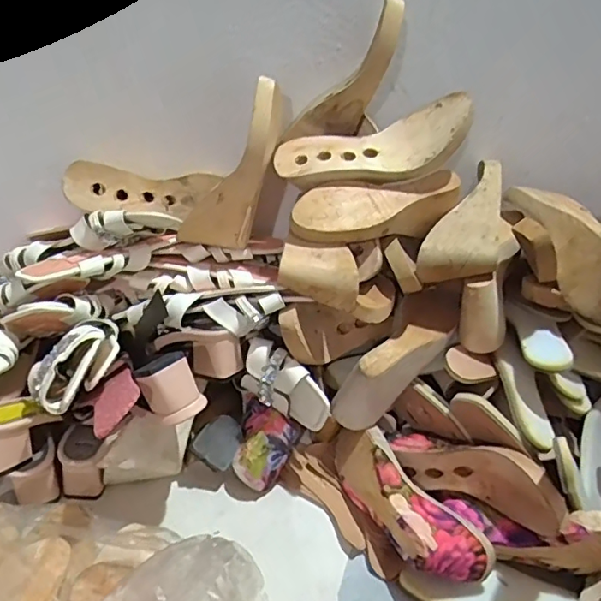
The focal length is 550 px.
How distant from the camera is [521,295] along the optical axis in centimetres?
71.7

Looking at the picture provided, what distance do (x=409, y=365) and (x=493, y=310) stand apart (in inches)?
4.80

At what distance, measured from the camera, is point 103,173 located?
0.68 metres

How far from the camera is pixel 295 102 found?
0.72 meters

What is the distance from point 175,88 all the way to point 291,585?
25.12 inches

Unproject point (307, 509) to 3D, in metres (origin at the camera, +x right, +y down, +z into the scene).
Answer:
(0.009, 0.260, 0.681)

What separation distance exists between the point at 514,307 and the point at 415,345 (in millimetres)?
166

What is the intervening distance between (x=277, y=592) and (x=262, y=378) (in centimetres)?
22.9

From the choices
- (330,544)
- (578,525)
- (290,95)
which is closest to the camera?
(578,525)

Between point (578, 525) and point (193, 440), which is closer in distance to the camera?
point (578, 525)

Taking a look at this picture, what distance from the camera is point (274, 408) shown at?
69.7cm

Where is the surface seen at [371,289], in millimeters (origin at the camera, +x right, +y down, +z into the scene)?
(89, -13, 684)

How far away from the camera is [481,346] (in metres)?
0.69

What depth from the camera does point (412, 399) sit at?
2.386 ft

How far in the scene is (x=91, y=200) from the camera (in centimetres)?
67.6

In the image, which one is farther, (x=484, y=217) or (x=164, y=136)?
(x=164, y=136)

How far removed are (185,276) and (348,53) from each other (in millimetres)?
352

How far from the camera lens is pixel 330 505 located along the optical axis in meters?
0.68

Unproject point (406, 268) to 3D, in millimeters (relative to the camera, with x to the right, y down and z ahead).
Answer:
(124, -38, 642)

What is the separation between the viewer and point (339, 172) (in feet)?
2.14

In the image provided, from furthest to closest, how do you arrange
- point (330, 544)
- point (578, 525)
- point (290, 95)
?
point (290, 95) → point (330, 544) → point (578, 525)

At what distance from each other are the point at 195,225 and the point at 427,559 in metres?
0.47
